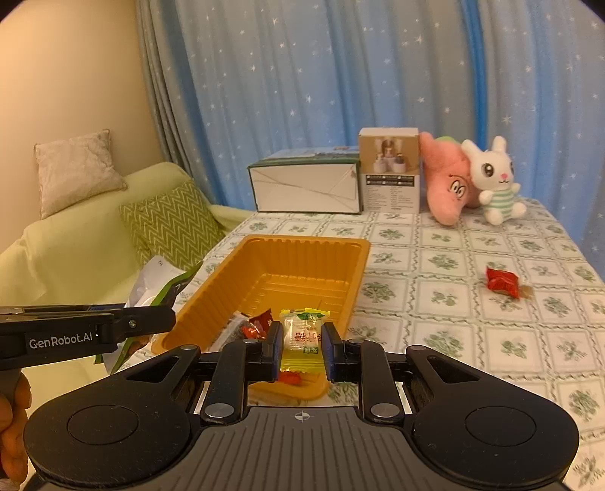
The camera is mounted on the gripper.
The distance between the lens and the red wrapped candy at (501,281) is 34.1 cm.
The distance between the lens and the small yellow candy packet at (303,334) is 13.8 cm.
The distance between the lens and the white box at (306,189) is 64.7 cm.
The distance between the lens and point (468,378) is 6.4 cm.
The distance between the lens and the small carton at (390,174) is 57.6 cm.
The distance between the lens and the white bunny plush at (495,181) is 46.7 cm.
